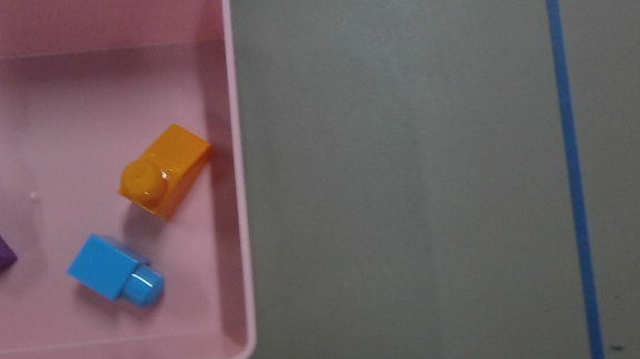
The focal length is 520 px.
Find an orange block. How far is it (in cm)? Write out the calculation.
Pixel: (158, 181)
Edges: (142, 154), (190, 184)
Apparent span = √((190 − 142)² + (184 − 154)²) = 57 px
Real span ≈ 3.8 cm
Depth = focal length × real span ÷ apparent span = 520 × 3.8 ÷ 57 = 34.7 cm
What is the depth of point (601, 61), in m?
0.407
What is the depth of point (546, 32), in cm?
40.8
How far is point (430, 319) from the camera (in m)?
0.383
